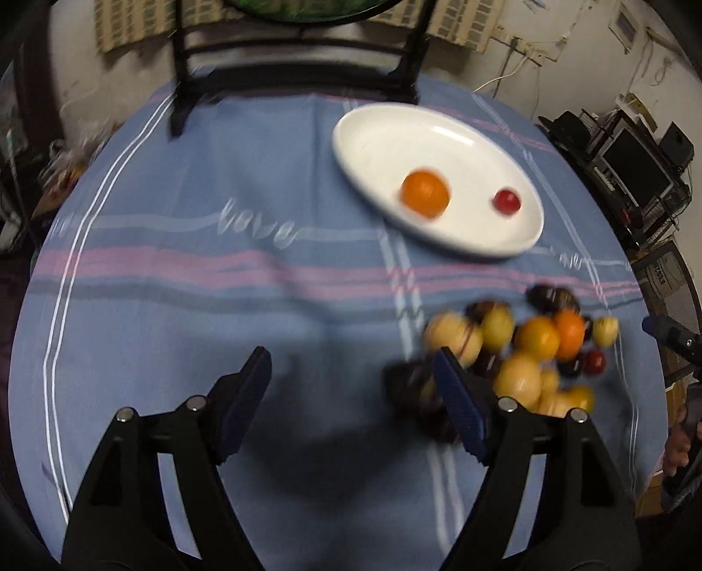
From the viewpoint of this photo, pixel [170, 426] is 6.1 centimetres away.
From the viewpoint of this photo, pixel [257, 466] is 12.6 centimetres away.
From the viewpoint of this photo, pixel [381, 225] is 23.7 centimetres away.
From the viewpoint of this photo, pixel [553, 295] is 20.7 centimetres away.
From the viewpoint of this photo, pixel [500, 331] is 16.2 centimetres away.
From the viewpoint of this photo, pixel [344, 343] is 17.9 centimetres away.
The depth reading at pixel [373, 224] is 23.6 centimetres.
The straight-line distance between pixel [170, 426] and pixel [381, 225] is 21.6 centimetres.
